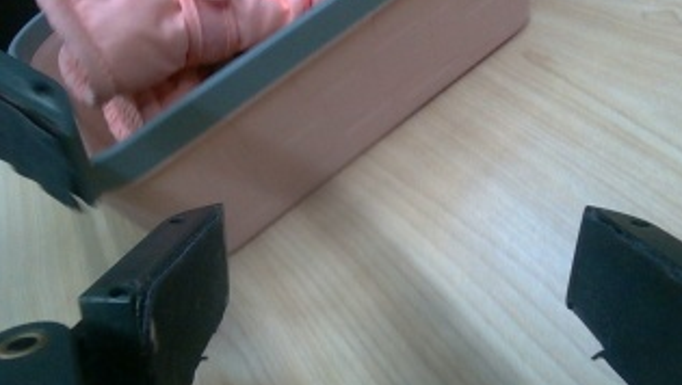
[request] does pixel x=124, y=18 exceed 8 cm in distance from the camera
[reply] yes
